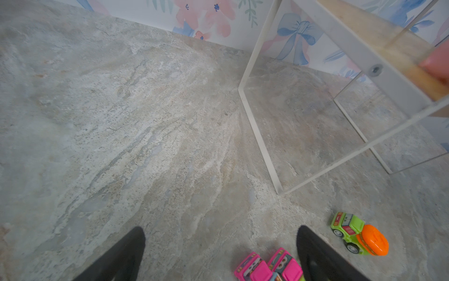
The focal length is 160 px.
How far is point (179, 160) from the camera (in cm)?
20.6
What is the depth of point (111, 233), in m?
0.148
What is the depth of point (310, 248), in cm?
8.0
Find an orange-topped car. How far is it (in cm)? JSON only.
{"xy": [365, 240], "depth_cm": 19.0}
